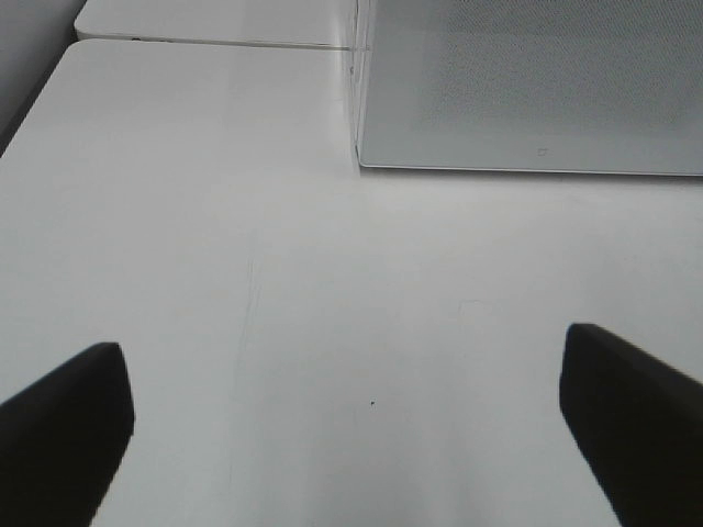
Operator: Can you tell how far the spot at pixel (513, 479) is from the camera? In cm, please. Answer in JSON.
Robot: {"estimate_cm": 32.3}
Operator: How far back from the lens is the spot at pixel (481, 357)? In cm, please. Answer in JSON.
Robot: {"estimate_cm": 37.5}
Operator: Camera distance of the spot at pixel (513, 259)? In cm, please. Answer in JSON.
Robot: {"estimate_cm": 43.3}
Operator: the spot at pixel (297, 80) vs the spot at pixel (511, 258), which is further away
Answer in JSON.
Robot: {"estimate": "spot at pixel (297, 80)"}
